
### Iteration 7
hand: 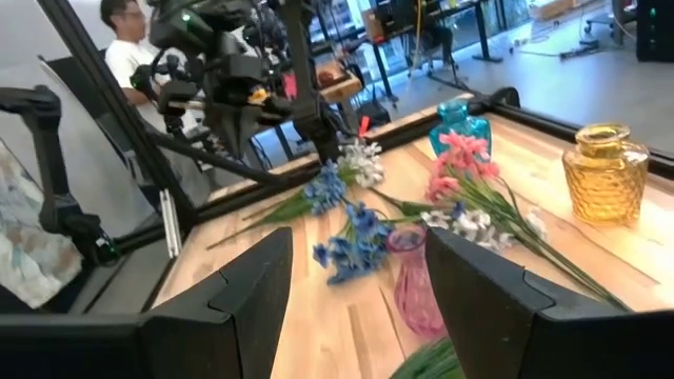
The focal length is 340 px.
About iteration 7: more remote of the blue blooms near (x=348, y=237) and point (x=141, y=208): point (x=141, y=208)
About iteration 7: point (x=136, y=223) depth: 11 feet

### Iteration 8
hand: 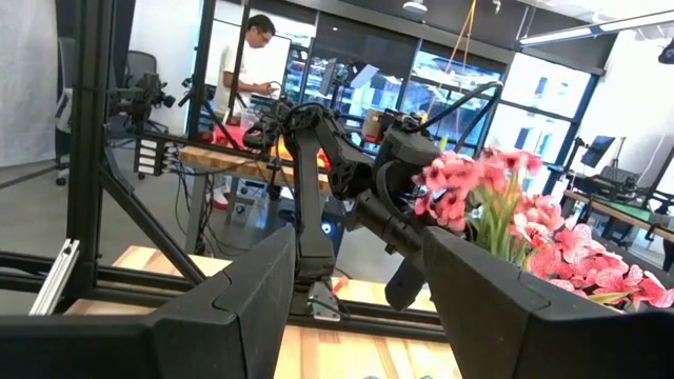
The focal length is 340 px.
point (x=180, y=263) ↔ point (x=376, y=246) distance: 8 feet
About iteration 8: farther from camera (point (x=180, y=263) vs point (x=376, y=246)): point (x=376, y=246)
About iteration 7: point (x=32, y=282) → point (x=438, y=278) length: 10 feet
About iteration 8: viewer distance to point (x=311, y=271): 2 feet
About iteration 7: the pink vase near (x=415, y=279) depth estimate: 1 foot
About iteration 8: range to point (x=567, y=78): 15 feet
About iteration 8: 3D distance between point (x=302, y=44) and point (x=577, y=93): 13 feet
